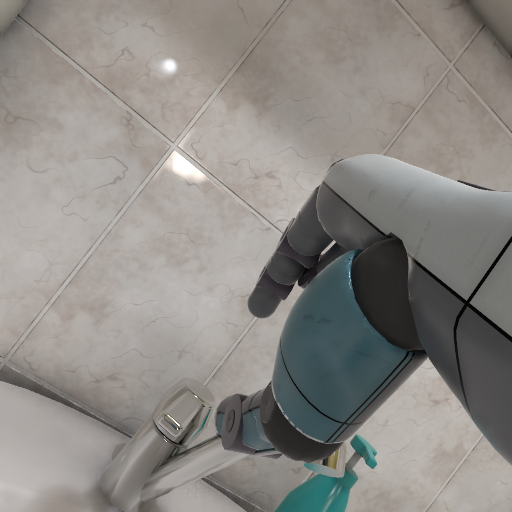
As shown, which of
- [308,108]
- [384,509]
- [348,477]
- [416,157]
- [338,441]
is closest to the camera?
[338,441]

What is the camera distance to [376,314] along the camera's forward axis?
9.3 cm

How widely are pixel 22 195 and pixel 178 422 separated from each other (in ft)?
0.93

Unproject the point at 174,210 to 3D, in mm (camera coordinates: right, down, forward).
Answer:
(-92, -52, 426)

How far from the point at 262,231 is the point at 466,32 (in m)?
0.36

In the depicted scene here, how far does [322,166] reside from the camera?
1.492ft

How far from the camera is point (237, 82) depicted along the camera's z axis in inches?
16.58

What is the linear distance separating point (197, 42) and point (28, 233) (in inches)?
10.76

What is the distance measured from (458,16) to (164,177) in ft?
1.35

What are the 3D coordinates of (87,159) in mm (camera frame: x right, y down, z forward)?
(-179, -103, 400)

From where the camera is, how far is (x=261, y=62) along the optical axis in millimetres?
424

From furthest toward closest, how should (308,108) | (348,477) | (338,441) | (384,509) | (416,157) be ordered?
1. (384,509)
2. (416,157)
3. (308,108)
4. (348,477)
5. (338,441)

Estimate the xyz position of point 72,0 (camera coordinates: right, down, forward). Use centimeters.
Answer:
(-18.4, -25.6, 37.7)

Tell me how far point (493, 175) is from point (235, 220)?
1.170ft

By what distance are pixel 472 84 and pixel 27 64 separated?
0.52 meters

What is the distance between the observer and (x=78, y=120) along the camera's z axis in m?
0.39

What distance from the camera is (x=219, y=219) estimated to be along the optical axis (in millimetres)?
438

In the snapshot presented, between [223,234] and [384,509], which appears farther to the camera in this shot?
[384,509]

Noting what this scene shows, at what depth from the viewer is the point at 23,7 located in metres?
0.37

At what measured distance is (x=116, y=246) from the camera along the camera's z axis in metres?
0.42

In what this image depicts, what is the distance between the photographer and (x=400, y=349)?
0.307ft

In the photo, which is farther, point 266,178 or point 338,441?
point 266,178
